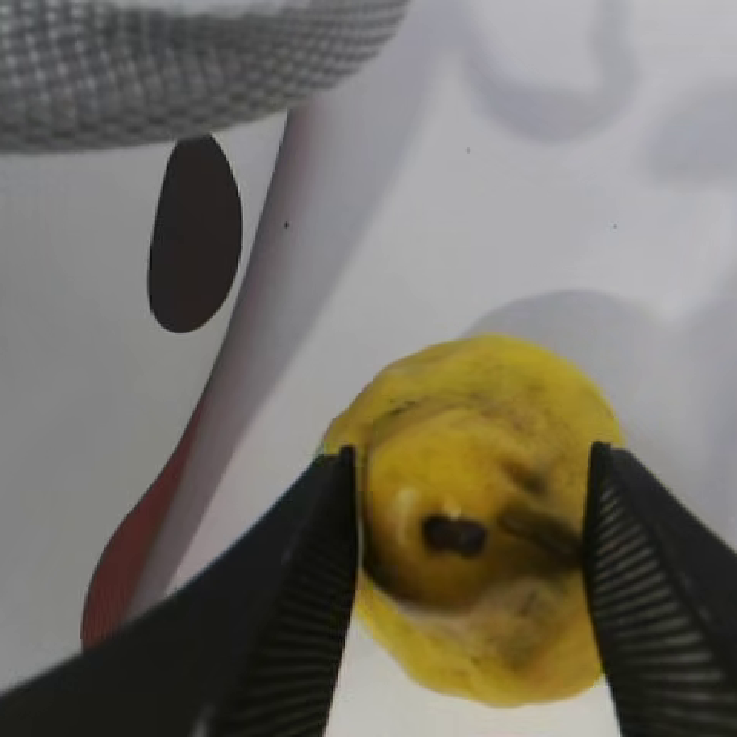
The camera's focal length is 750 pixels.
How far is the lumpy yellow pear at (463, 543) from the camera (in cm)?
13.9
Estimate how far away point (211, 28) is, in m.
0.078
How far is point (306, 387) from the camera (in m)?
0.216
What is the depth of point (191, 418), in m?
0.201
